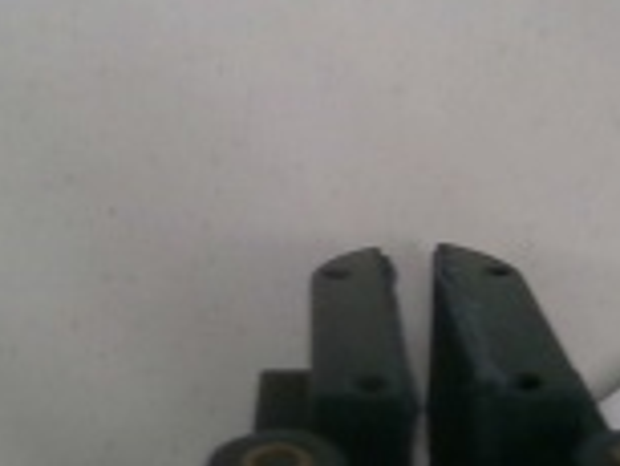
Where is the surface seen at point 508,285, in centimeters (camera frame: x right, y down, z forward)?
(2.0, 0.5, 8.8)

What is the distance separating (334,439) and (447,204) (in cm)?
5.1

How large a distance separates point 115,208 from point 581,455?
0.078 meters

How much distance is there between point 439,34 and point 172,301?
2.04 inches

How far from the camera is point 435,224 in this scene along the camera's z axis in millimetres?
117

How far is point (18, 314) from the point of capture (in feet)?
0.415

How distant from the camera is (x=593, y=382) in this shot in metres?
0.111

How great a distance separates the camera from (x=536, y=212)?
0.115 m

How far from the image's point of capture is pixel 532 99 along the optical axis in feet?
0.383

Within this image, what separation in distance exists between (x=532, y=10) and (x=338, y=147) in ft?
0.104

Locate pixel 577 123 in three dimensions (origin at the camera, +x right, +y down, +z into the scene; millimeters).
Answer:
(35, -14, 115)

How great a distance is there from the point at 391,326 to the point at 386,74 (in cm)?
4.9

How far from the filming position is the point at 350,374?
76 mm

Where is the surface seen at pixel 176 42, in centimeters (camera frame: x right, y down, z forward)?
(-1.9, -2.7, 12.7)

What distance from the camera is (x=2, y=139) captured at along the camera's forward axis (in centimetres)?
13.0

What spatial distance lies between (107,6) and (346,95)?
1.49 inches

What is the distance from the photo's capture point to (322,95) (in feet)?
0.400

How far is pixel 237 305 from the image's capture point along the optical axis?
121 mm
